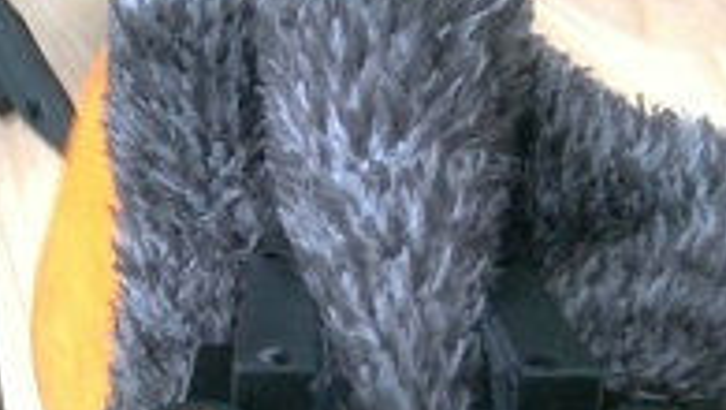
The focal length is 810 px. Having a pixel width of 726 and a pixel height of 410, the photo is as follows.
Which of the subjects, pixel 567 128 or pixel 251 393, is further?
pixel 567 128

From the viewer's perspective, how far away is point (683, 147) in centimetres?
9.4

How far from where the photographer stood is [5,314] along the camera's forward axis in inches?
10.22

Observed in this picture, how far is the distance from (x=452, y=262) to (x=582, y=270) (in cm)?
2.4

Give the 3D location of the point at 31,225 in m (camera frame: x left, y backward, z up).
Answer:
(0.119, -0.283, -0.007)

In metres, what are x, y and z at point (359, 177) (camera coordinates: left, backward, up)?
(0.001, -0.079, 0.003)

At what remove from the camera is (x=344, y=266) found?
79 millimetres

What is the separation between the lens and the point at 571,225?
96mm

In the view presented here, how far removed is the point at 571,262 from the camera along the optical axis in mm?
97

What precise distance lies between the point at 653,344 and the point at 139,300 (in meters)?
0.06

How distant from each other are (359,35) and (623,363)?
0.05 meters

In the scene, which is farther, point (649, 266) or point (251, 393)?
point (649, 266)

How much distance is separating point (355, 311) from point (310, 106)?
2.1 centimetres

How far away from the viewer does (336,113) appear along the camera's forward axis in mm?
79

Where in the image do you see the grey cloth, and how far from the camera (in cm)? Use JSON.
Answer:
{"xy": [389, 132], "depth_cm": 7.9}

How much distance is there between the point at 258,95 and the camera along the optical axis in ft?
0.28

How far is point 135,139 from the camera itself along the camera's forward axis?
0.09 metres
